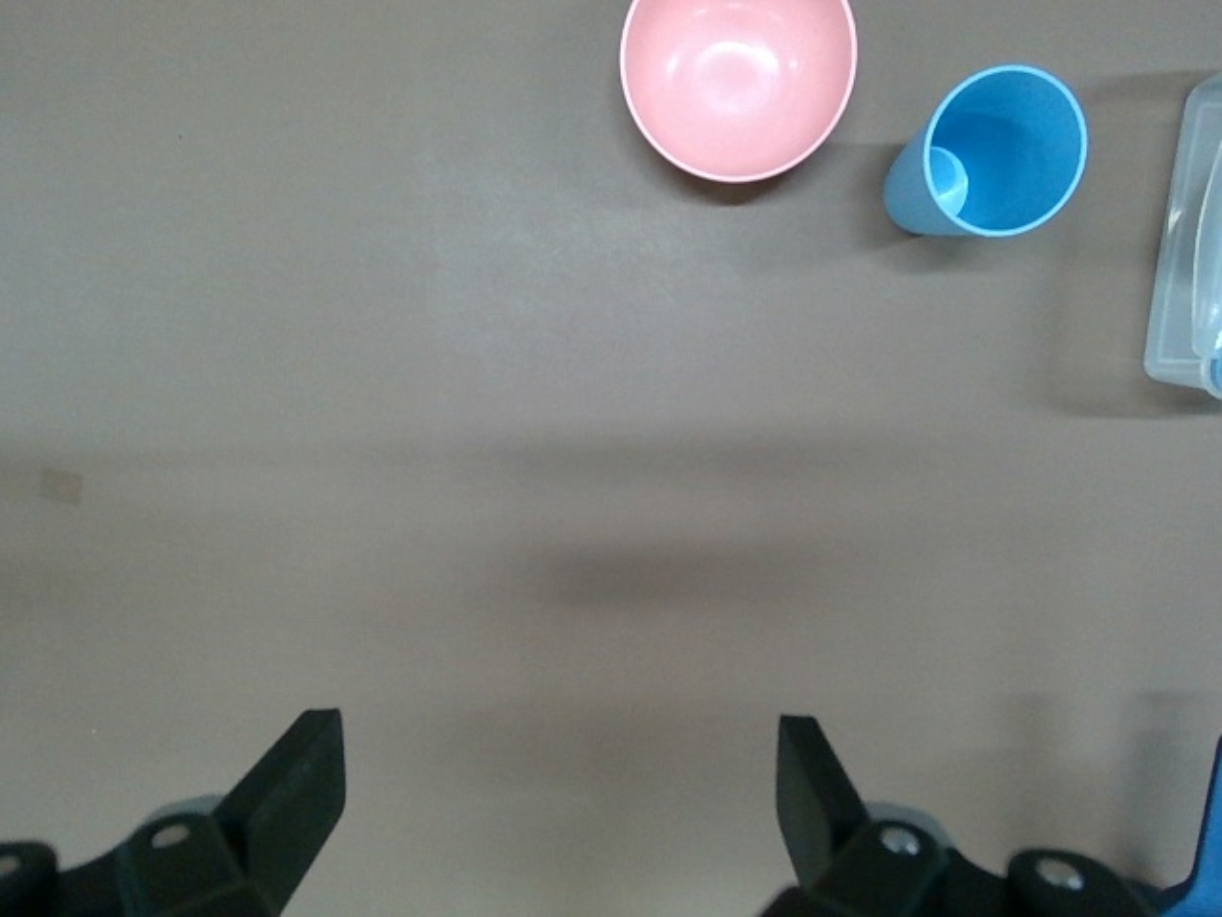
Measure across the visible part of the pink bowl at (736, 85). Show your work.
Real size ≈ 13.1 cm
Edge pixels: (625, 90), (850, 90)
Size in the image = 850 - 625 = 225 px
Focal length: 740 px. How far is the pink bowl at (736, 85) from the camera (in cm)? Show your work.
Distance from the camera = focal length × real size / size in the image = 740 × 13.1 / 225 = 43.1 cm
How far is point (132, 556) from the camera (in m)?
0.54
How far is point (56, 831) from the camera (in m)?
0.58
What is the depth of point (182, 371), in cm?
51.4
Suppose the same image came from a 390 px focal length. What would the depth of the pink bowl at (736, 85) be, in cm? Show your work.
Distance from the camera = focal length × real size / size in the image = 390 × 13.1 / 225 = 22.7 cm
